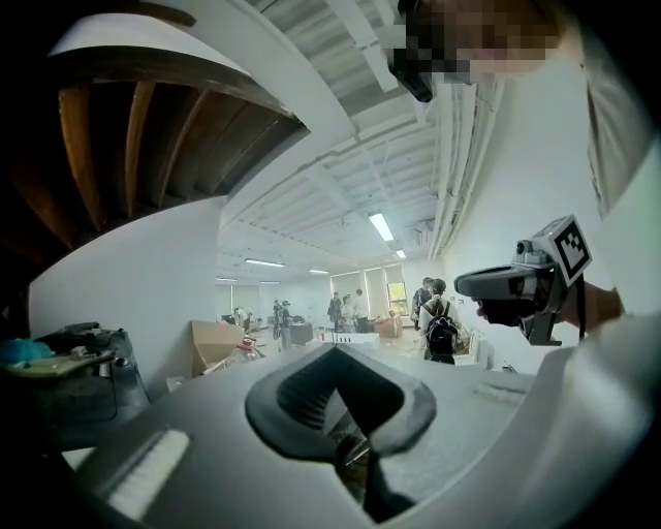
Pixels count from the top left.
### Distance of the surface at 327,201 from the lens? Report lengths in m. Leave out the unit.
2.07

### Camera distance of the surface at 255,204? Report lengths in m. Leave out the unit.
1.59

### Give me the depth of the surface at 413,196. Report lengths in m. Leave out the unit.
2.00

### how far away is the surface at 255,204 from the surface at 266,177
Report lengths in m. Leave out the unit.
0.47

